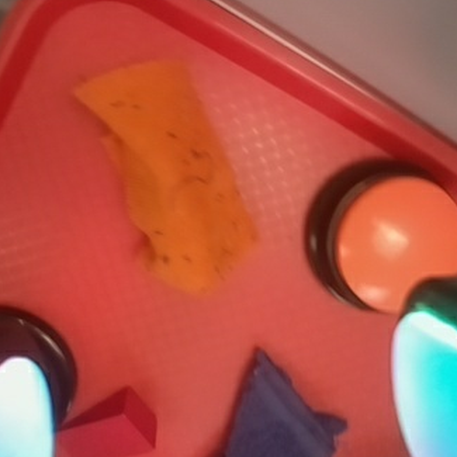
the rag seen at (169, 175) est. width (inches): 2.1
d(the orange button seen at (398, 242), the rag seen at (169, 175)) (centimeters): 12.7
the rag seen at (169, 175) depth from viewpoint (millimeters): 202
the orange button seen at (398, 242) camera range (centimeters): 24.2
